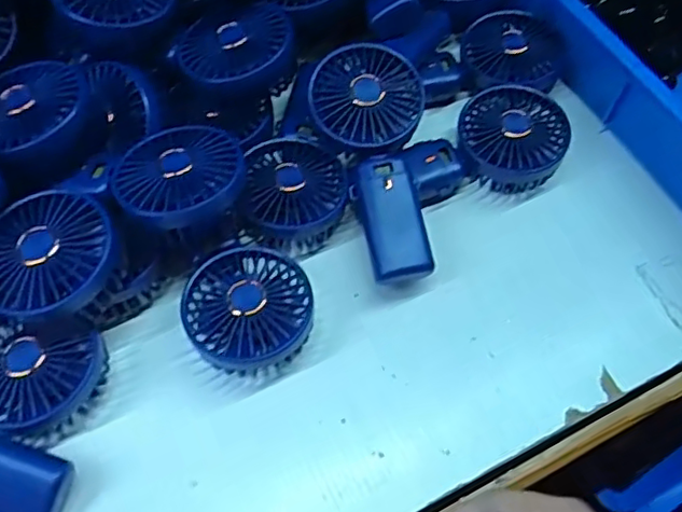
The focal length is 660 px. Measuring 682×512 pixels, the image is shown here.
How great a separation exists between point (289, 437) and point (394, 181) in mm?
194

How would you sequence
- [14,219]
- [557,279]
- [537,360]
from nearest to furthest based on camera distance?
[14,219] → [537,360] → [557,279]

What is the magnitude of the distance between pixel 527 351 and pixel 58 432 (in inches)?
12.86

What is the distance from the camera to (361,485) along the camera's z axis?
0.428 m

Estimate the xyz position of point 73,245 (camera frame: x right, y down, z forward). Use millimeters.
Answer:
(-165, -7, 409)

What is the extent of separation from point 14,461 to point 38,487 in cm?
2.1

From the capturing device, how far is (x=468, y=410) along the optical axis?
0.457 metres

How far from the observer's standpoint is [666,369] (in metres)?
0.466

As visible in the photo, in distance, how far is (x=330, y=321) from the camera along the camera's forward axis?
18.93 inches

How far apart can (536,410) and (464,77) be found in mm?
286

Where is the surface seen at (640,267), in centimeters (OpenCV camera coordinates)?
(23.3, 0.9, 51.0)

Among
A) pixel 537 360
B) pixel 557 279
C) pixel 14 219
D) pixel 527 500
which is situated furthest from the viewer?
pixel 557 279

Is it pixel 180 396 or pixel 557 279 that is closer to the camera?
pixel 180 396

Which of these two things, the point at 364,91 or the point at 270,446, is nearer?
the point at 270,446

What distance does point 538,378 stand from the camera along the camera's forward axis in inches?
18.37

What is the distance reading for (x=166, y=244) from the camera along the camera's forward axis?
46.3cm

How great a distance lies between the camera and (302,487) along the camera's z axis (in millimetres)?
424

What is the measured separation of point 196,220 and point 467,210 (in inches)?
8.93

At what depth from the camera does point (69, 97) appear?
17.32 inches

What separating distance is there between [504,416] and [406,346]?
0.270 ft

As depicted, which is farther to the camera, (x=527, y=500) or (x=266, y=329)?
(x=266, y=329)

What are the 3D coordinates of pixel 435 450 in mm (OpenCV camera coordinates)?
(63, 129, 439)

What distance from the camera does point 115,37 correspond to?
0.509m
